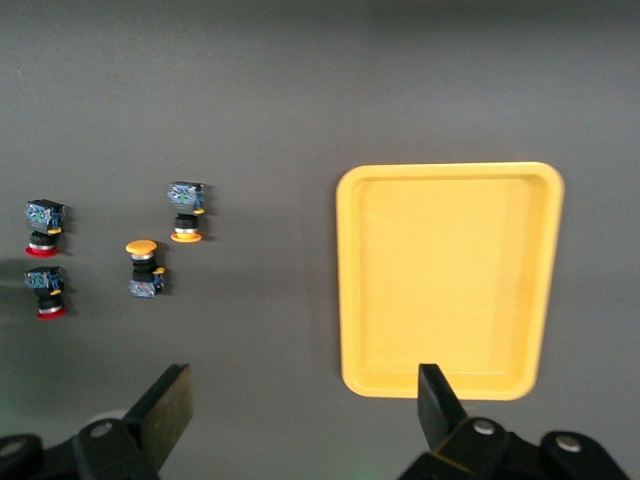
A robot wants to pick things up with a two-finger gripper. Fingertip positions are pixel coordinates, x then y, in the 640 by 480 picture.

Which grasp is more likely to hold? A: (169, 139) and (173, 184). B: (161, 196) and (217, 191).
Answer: B

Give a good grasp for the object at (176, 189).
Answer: [[179, 170], [194, 222]]

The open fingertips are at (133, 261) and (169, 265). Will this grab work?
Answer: Yes

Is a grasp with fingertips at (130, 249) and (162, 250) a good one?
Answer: Yes

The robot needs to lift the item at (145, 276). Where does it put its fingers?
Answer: [[130, 267], [172, 273]]

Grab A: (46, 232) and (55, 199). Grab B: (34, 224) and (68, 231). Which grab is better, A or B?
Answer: B

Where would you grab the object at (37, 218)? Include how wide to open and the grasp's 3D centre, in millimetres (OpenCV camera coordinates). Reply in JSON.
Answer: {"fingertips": [[25, 222], [77, 229]], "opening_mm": 81, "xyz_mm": [-399, -23, 563]}

